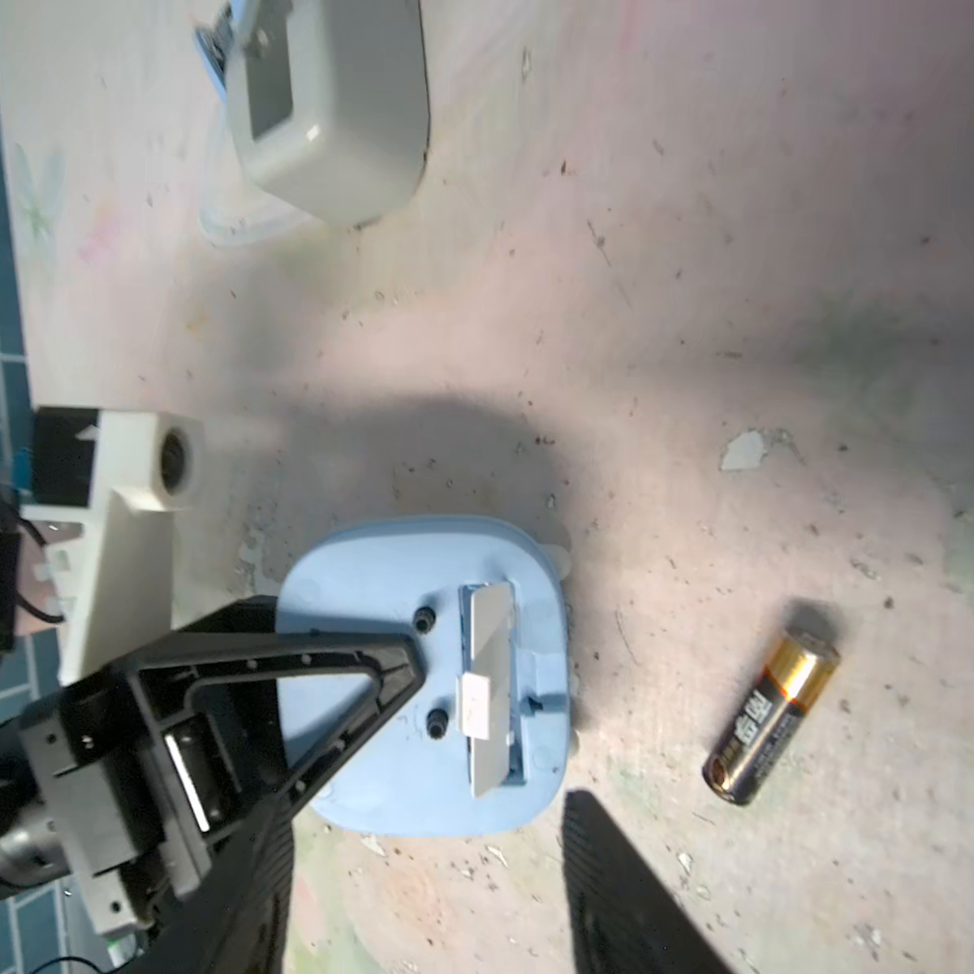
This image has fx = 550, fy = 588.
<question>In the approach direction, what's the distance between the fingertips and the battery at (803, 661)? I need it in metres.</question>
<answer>approx. 0.047 m</answer>
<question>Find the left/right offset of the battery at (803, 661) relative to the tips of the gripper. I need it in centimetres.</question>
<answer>right 9.9 cm</answer>
